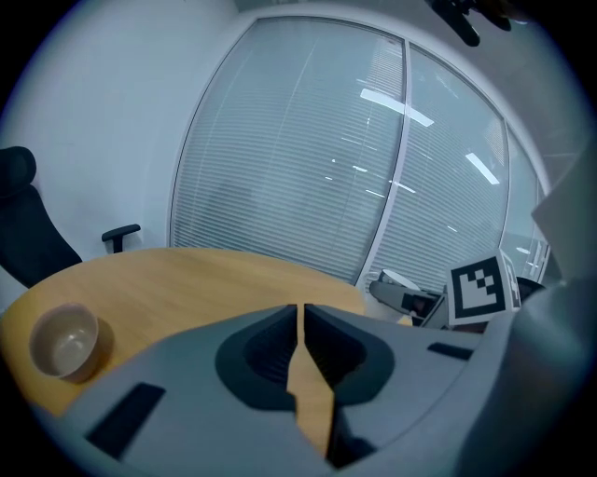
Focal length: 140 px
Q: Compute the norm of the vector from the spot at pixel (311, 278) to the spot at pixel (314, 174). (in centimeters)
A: about 42.2 cm
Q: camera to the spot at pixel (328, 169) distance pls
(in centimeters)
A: about 55.1 cm
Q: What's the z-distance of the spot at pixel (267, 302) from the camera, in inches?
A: about 12.4 in
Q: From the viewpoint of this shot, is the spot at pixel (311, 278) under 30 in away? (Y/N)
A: Y
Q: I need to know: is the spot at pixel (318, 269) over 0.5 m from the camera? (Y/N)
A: Y
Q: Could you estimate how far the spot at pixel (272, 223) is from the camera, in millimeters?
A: about 615 mm
